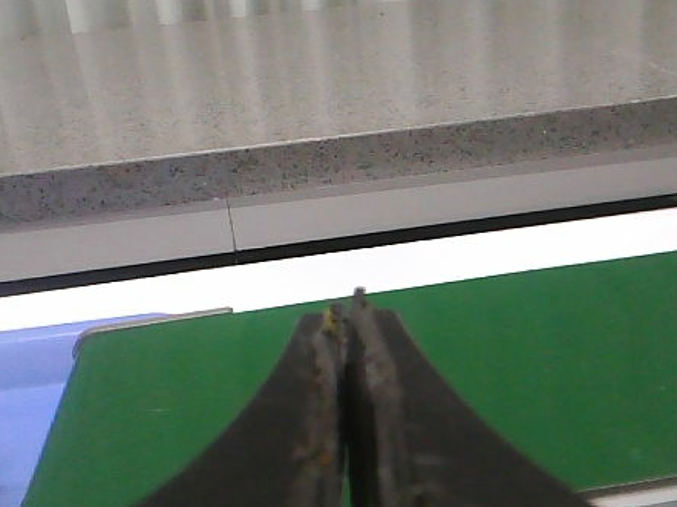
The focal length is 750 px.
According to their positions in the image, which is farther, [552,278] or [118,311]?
[118,311]

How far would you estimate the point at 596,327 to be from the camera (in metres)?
0.351

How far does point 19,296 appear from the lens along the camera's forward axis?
22.86 inches

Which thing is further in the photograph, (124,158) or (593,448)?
(124,158)

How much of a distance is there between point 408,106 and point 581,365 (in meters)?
0.323

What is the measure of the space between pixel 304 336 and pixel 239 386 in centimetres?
23.3

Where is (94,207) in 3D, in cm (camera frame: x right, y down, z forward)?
(-17.9, -3.4, 55.2)

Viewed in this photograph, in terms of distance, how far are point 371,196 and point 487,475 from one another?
515 mm

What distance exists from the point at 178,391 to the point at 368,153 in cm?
27.2

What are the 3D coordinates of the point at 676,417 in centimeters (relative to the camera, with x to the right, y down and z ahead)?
(12.9, 6.2, 29.5)

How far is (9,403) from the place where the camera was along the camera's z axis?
0.444 meters

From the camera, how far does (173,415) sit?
1.067ft

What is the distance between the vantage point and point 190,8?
40.74 inches

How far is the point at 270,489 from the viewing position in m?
0.072

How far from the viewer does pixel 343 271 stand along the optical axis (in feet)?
1.834

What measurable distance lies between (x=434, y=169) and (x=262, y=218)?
0.138 meters

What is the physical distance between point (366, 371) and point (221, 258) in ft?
1.654

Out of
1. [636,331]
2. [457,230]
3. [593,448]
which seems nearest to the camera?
[593,448]

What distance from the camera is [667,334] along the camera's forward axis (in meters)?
0.341

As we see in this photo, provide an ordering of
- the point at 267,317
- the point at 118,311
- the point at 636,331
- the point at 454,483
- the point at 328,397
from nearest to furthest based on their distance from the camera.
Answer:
the point at 454,483 < the point at 328,397 < the point at 636,331 < the point at 267,317 < the point at 118,311

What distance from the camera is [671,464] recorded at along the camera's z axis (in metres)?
0.274

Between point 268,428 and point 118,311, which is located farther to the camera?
point 118,311

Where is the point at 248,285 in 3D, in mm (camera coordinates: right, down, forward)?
(-66, 23, 554)
